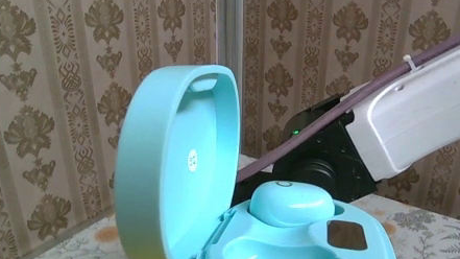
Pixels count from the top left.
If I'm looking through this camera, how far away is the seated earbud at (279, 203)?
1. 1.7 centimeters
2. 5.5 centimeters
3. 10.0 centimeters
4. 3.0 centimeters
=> 3.
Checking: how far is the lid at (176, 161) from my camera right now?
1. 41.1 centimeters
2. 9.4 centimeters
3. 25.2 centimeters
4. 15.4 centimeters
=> 2.
